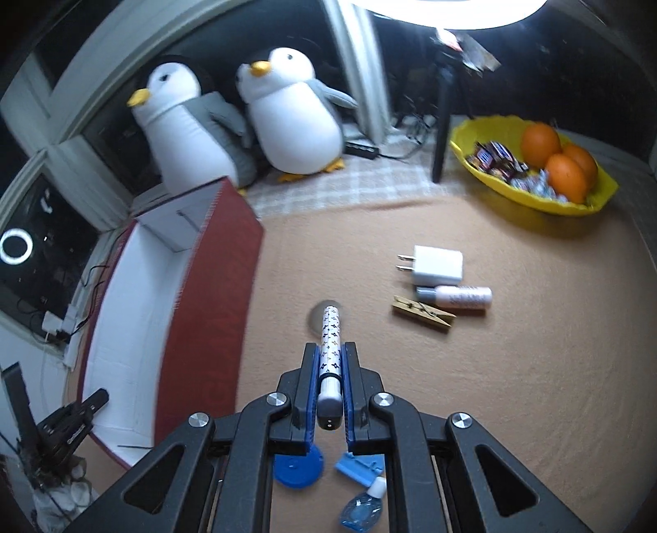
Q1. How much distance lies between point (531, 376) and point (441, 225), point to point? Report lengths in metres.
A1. ~0.194 m

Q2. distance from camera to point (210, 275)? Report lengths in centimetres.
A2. ~21.9 cm

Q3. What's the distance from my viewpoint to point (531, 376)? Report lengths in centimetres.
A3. ~17.0 cm

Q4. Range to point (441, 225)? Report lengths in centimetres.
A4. ~27.2 cm

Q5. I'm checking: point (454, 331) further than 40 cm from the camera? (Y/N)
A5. N

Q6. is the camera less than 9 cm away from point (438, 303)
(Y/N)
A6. N

